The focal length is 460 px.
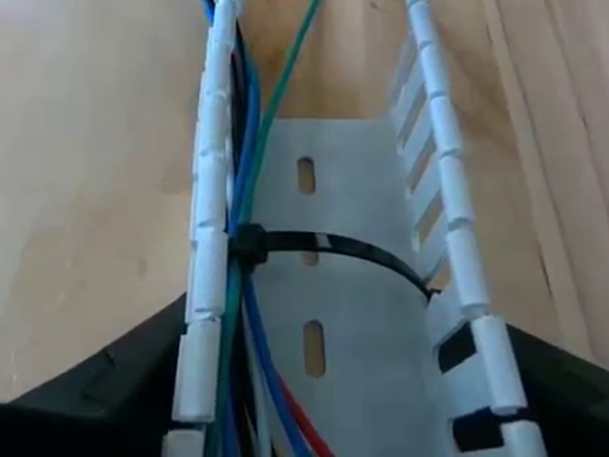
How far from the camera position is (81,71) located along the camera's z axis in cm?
15.0

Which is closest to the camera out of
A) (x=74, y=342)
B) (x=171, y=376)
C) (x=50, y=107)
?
(x=171, y=376)

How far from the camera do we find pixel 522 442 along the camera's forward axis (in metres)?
0.07

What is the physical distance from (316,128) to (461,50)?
63mm

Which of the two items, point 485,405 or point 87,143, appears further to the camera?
point 87,143

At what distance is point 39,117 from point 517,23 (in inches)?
6.71

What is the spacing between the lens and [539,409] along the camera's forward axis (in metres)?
0.07

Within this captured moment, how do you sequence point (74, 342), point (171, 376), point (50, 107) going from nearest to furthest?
point (171, 376) → point (74, 342) → point (50, 107)

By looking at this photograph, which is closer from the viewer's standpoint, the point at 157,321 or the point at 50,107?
the point at 157,321

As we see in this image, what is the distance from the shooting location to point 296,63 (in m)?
0.16

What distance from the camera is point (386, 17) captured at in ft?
0.56

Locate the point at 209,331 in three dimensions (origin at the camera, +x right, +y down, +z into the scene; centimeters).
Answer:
(-1.6, 1.8, 7.8)

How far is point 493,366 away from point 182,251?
80 millimetres

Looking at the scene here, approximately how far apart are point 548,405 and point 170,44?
0.15m

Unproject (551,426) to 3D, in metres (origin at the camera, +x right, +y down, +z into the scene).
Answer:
(0.033, 0.027, 0.064)

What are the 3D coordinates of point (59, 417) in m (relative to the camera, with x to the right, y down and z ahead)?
(-0.023, 0.018, 0.042)

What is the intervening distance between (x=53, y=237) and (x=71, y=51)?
7.2 cm

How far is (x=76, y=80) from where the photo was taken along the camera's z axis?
149mm

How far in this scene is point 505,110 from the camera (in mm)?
154

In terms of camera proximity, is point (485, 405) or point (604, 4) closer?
point (485, 405)

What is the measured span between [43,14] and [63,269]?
104 millimetres

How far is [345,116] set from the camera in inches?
5.93

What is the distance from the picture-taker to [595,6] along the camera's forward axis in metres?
0.18
